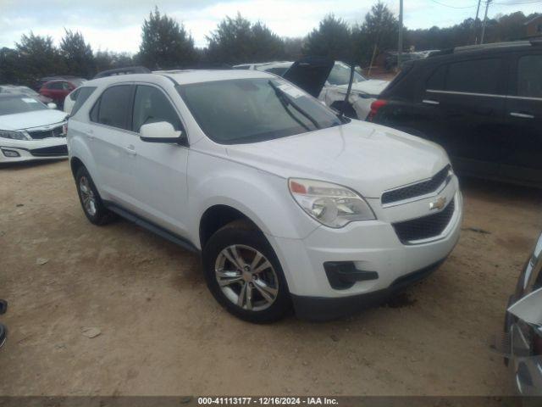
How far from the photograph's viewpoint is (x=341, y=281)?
2.57 meters

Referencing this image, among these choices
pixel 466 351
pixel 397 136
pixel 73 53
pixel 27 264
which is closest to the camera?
pixel 466 351

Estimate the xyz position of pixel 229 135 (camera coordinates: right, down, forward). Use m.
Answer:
(-0.32, -0.51, 3.28)

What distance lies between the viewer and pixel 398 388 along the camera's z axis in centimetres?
246

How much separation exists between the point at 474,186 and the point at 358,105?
303 cm

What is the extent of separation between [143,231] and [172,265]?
110 cm

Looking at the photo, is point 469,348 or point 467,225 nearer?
point 469,348

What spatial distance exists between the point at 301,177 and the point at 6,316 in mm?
2702

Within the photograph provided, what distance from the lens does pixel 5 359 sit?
2990mm

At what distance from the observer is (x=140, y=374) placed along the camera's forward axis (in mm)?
2729

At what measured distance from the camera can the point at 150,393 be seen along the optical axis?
8.44ft

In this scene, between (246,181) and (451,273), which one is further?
(451,273)

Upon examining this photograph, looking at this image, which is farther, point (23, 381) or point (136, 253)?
point (136, 253)

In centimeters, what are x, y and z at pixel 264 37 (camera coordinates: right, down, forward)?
(-58, -1510, 3969)

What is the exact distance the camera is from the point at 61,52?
125 ft

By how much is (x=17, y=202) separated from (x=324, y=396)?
598cm

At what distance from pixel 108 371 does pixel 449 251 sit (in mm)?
2348

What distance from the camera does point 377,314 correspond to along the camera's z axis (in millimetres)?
3139

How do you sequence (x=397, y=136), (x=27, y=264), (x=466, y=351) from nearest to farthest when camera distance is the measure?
(x=466, y=351)
(x=397, y=136)
(x=27, y=264)

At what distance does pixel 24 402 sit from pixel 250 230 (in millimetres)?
1689

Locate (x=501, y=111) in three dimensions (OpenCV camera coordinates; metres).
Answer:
(2.51, -1.00, 4.73)

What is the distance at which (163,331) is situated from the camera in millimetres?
3137

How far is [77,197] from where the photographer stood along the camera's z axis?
656cm
